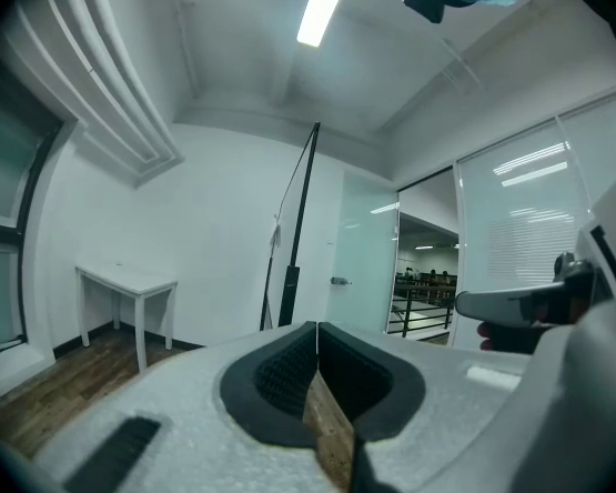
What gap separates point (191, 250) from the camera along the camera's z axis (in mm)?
1528

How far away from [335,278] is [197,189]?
1.79 metres

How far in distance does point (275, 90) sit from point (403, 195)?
2.42 m

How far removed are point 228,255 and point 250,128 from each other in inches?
63.75

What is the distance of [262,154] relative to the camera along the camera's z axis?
1754mm

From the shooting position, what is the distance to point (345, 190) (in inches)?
76.65

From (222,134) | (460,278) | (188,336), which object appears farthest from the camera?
(222,134)

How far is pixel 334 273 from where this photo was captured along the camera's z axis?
183.7 centimetres

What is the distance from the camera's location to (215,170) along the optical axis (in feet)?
5.34

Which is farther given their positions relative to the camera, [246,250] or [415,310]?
[415,310]

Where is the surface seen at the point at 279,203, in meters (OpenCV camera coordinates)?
(-0.313, -0.460, 1.760)

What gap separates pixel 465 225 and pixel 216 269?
242.8 cm

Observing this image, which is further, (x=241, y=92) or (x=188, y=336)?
(x=241, y=92)

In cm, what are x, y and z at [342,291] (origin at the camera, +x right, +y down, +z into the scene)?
(38.8, 51.5, 184.5)

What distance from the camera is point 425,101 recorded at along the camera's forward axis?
162.2 centimetres

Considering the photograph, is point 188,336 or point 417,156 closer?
point 188,336

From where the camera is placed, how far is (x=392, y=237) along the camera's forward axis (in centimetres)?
205.7

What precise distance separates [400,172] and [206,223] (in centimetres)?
259.3

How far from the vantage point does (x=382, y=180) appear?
6.901 ft

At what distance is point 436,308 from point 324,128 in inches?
146.46

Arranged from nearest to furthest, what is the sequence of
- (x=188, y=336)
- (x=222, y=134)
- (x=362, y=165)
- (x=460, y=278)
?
(x=460, y=278)
(x=188, y=336)
(x=222, y=134)
(x=362, y=165)

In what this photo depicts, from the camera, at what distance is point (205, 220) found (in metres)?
1.58

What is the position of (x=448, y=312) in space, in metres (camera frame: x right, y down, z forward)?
(2.947, 1.427, 2.743)
